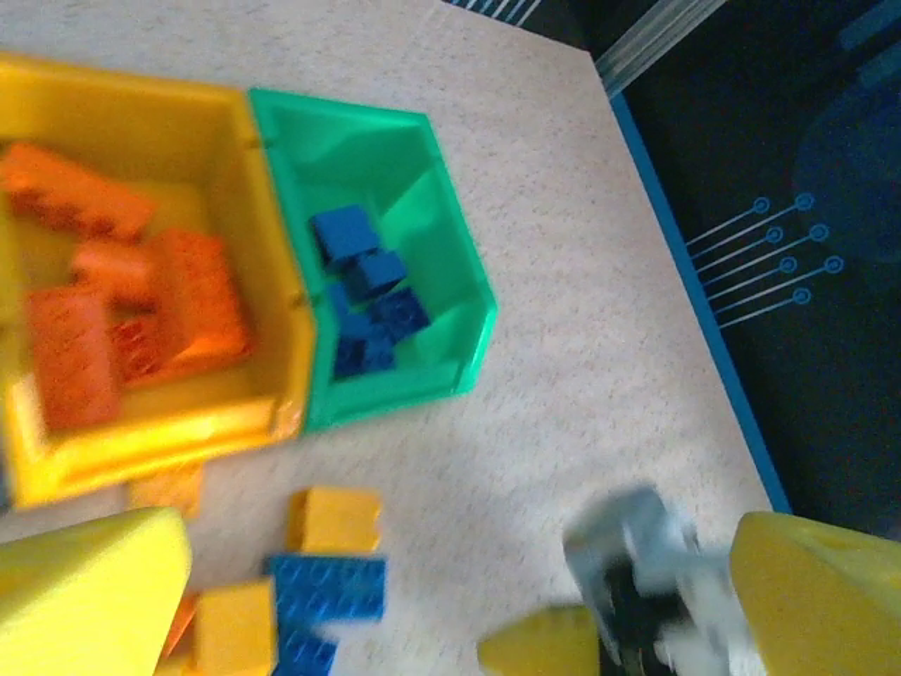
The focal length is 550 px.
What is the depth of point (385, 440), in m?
0.350
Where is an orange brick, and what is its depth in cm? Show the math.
Position in the image: (51, 189)
Opposite edges: (60, 229), (85, 167)
Apparent span = sqrt((85 - 60)^2 + (229 - 167)^2) = 67 px
Actual span: about 3.3 cm
Distance = focal length * actual span / apparent span = 550 * 3.3 / 67 = 27.1 cm
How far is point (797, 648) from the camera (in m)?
0.077
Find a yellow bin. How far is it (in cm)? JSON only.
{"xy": [179, 140], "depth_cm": 29.0}
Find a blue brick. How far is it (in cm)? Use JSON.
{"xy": [317, 587], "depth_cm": 27.6}
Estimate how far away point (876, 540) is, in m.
0.077
